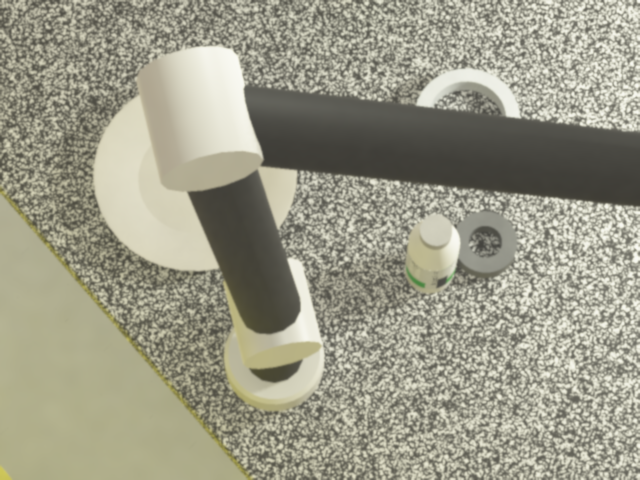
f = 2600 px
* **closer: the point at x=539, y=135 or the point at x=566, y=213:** The point at x=539, y=135
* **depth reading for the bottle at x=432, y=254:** 2.39 meters
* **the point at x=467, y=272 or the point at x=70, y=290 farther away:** The point at x=70, y=290
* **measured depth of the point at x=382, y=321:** 2.48 meters
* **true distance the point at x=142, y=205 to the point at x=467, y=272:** 0.32 meters
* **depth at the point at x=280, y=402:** 2.42 meters
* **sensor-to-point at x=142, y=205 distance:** 2.50 meters
